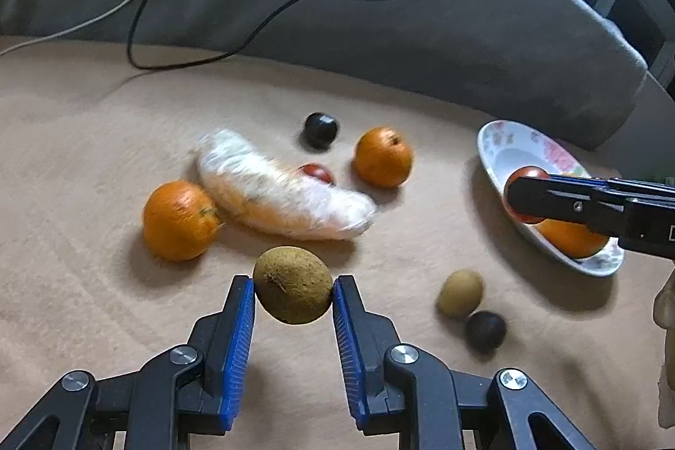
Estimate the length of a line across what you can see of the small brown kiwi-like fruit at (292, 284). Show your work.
True span ≈ 2.7 cm
Edge pixels: (292, 247), (292, 324)
Apparent span = 324 - 247 = 77 px
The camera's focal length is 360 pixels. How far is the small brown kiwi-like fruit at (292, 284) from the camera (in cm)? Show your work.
Distance = focal length × true span / apparent span = 360 × 2.7 / 77 = 12.6 cm
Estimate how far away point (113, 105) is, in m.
0.23
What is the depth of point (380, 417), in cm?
6.4
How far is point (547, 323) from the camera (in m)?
0.19
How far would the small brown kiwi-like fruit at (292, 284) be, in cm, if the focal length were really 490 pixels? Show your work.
Distance = focal length × true span / apparent span = 490 × 2.7 / 77 = 17.2 cm
